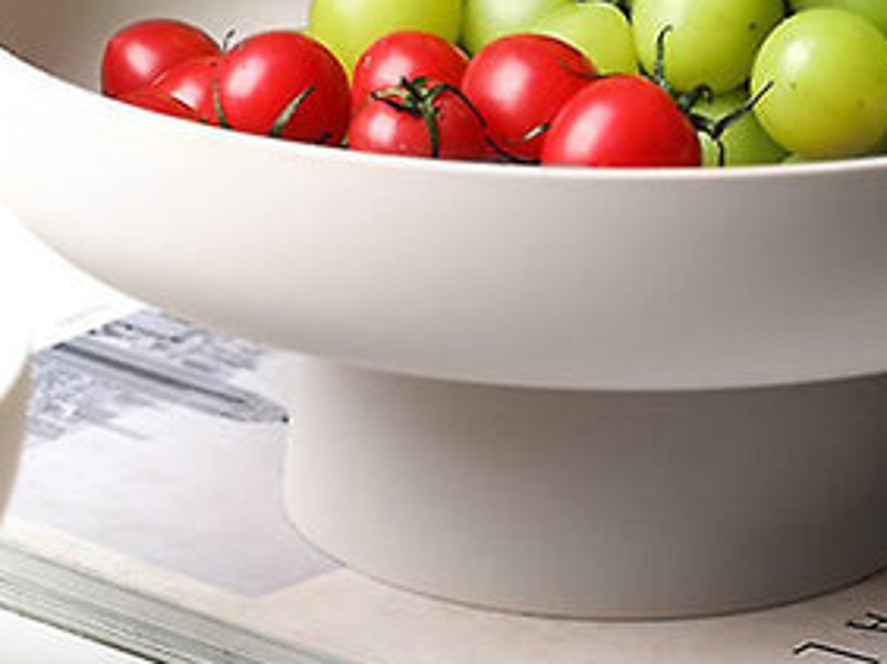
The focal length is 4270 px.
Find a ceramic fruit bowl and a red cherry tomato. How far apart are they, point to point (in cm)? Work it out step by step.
Ceramic fruit bowl: at (583, 287), depth: about 73.4 cm
Red cherry tomato: at (621, 127), depth: about 76.1 cm
Difference across the image: about 2.8 cm
Depth difference = 76.1 - 73.4 = 2.7 cm
Distance = sqrt(difference across the image^2 + depth difference^2) = sqrt(2.8^2 + 2.7^2) = 3.9 cm
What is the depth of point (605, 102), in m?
0.765
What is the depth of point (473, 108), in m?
0.784
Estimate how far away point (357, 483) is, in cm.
81.5
